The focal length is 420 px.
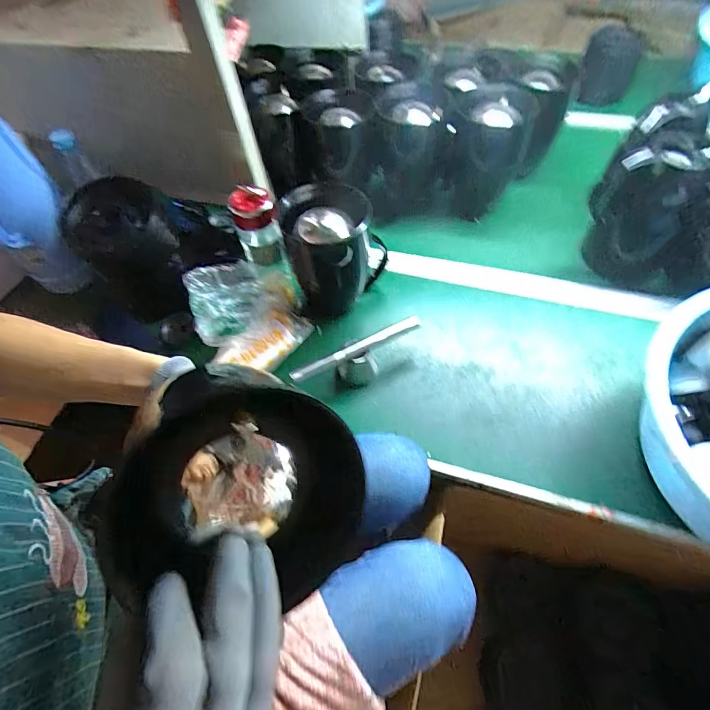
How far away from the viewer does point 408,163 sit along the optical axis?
0.868m

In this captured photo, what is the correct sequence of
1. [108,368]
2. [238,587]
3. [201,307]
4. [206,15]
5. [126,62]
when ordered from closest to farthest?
[238,587]
[108,368]
[206,15]
[201,307]
[126,62]

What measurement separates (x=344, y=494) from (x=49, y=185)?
0.690 m

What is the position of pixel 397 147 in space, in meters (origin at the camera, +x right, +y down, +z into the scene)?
(0.084, -0.408, 0.818)

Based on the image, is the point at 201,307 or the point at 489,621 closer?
the point at 201,307

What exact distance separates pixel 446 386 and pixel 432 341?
0.080 meters

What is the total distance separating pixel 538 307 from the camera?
70.9cm

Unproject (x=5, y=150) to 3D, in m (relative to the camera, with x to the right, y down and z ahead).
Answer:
(-0.498, -0.292, 0.593)

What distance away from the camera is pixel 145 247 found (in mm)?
647

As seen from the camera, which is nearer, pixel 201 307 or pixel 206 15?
pixel 206 15

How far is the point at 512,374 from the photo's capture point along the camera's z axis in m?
0.641

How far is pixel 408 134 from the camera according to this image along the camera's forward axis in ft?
2.580

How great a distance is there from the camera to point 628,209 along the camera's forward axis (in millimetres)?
677

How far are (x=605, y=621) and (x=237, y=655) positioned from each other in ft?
2.311

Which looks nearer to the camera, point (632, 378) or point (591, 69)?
point (632, 378)

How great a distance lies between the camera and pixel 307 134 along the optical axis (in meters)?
0.749

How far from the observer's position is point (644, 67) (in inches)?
42.92

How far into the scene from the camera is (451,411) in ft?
1.980

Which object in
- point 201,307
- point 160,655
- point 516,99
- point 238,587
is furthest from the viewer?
point 516,99

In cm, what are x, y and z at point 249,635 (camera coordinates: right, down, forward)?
(-4.8, 12.8, 18.9)

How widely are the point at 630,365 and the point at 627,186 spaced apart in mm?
279

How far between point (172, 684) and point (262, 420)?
119 mm

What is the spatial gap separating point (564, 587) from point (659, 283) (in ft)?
1.797
